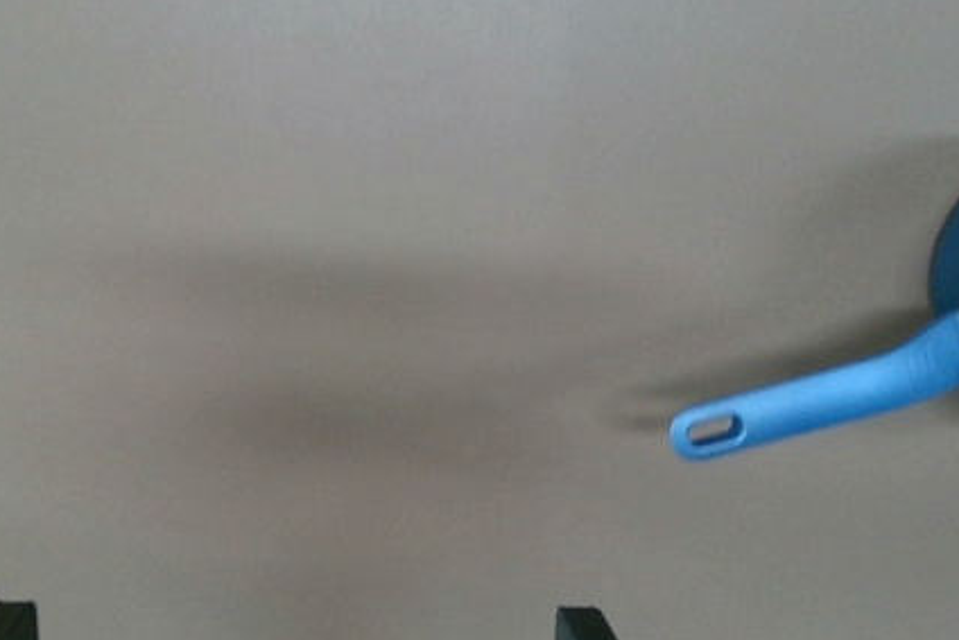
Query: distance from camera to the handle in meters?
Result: 0.429
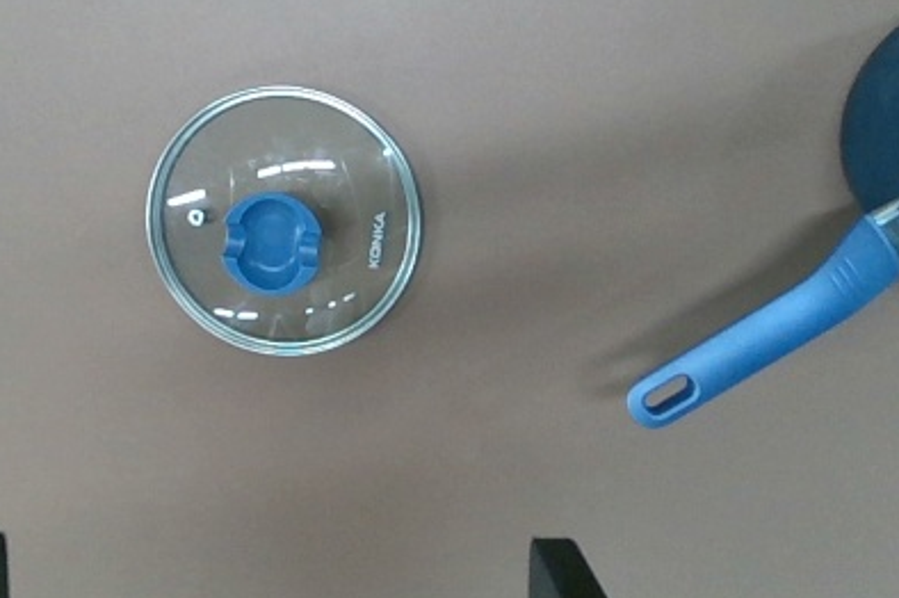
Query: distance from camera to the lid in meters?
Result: 0.508
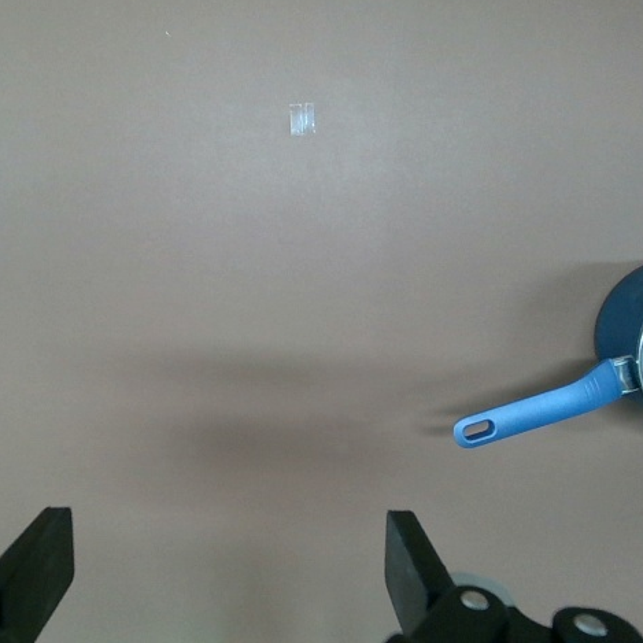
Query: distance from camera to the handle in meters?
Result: 0.461
